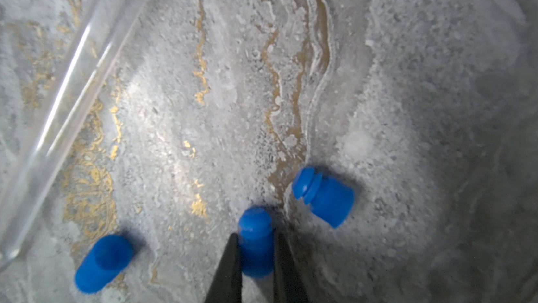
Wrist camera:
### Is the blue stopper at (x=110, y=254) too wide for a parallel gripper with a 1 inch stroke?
Nope.

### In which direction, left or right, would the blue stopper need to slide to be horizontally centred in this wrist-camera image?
Right.

